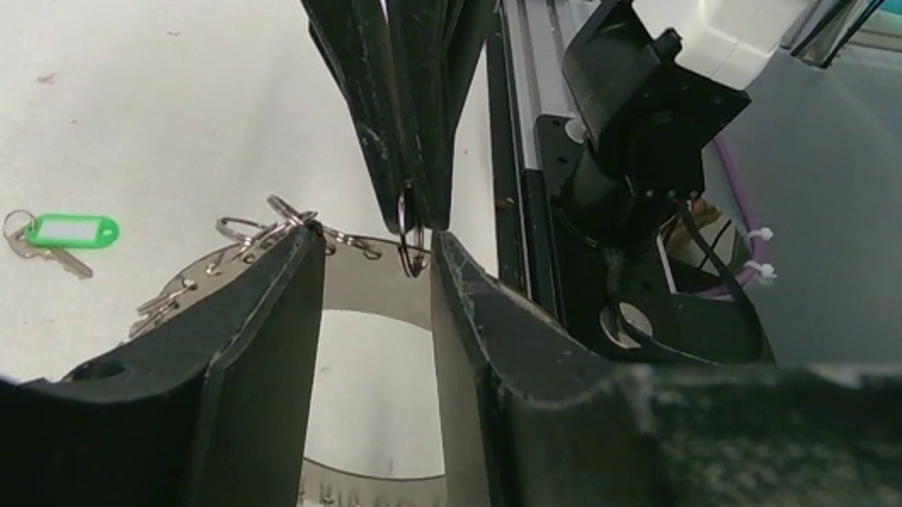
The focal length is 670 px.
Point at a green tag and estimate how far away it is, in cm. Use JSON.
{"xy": [51, 230], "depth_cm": 37.2}
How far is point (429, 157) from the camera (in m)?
0.152
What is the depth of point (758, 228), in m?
0.446
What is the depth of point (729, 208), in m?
0.473
